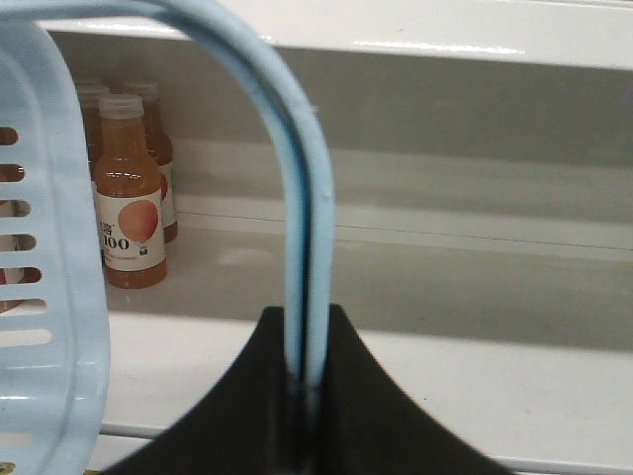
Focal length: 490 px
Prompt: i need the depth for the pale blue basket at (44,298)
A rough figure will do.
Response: 24 cm.

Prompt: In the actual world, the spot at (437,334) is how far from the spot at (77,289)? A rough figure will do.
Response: 33 cm.

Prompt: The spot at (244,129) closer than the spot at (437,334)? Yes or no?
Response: No.

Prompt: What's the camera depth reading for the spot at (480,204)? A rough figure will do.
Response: 64 cm.

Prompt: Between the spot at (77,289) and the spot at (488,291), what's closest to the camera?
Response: The spot at (77,289).

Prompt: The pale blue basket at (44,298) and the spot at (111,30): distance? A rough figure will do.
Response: 13 cm.

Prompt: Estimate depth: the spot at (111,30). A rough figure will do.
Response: 22 cm.

